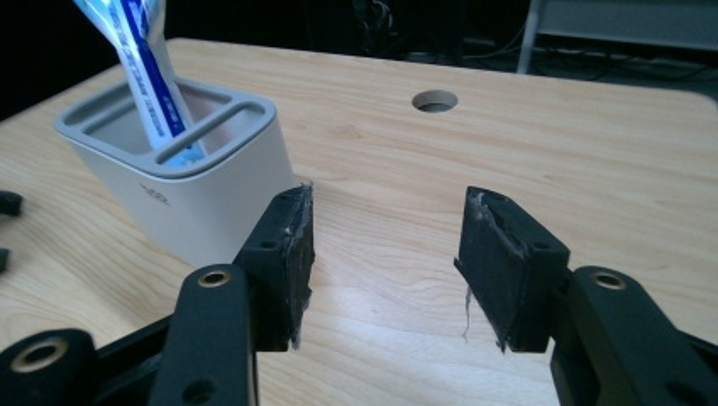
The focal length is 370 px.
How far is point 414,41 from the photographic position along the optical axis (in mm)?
1969

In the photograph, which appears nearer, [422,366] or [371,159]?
[422,366]

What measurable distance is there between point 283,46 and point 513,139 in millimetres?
1536

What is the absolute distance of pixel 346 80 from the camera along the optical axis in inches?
18.55

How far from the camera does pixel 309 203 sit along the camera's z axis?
0.320ft

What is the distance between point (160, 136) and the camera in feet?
0.711

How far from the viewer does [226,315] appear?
0.060 m

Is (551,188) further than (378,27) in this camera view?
No

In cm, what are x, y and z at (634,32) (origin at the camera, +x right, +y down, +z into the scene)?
(98.5, -60.7, 130.4)

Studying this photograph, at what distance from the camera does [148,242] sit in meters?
0.303

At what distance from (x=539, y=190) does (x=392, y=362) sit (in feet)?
0.591

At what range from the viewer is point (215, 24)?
54.62 inches

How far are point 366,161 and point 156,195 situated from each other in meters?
0.192

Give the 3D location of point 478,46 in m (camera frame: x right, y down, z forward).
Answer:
(0.650, -0.847, 1.985)

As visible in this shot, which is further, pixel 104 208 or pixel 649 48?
pixel 649 48

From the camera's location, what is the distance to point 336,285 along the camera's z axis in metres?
0.252

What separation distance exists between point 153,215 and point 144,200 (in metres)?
0.019
